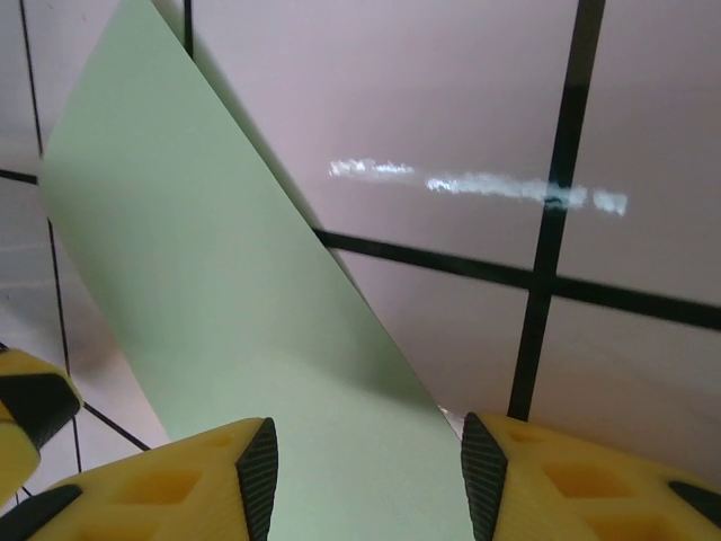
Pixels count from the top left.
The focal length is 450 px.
> Identify whichever of the spot at (x=513, y=334) and the spot at (x=279, y=324) lies farther from the camera.
the spot at (x=279, y=324)
> Which one's nearer, the paper at (x=203, y=292) or the spot at (x=261, y=60)?
the spot at (x=261, y=60)
> Distance of the spot at (x=196, y=365) relative to the paper at (x=203, y=292)?
2.7cm
> So how far away from us is the spot at (x=597, y=56) in this picture?
6.9cm
> how far the spot at (x=261, y=60) from the spot at (x=597, y=56)
7.4cm
